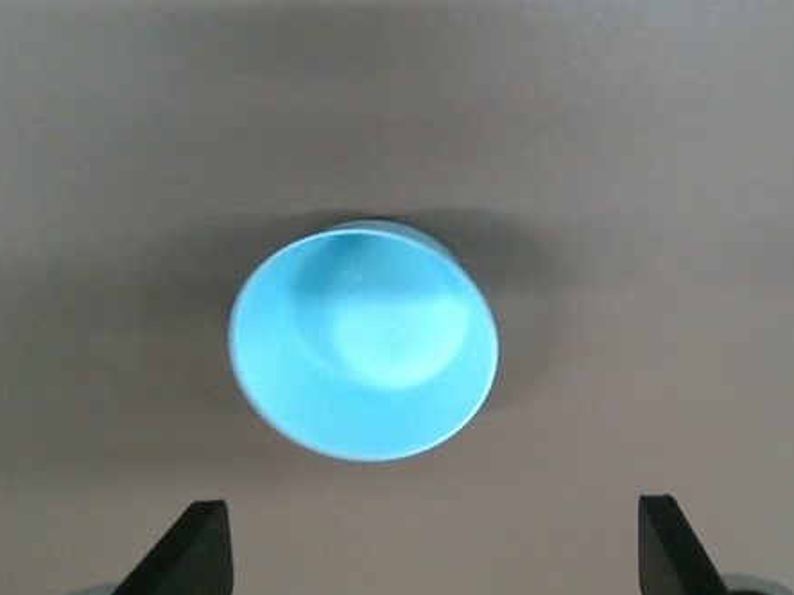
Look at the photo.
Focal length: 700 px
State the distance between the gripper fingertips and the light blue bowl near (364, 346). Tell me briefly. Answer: About 20.2 cm straight-line.
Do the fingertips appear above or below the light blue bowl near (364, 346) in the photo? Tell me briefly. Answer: In the photo, the fingertips are below the light blue bowl near (364, 346).
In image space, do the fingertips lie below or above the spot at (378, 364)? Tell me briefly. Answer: The fingertips appear below the spot at (378, 364) in the photo.
